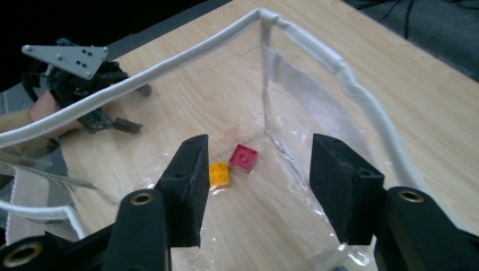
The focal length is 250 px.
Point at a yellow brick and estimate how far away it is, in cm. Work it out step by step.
Position in the image: (218, 174)
Edges: (219, 163), (219, 188)
Size in the image = 188 - 163 = 25 px
Real size ≈ 3.3 cm
Depth = focal length * real size / size in the image = 250 * 3.3 / 25 = 33.0 cm
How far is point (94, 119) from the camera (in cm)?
35.2
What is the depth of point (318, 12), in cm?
49.7
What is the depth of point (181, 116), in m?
0.407
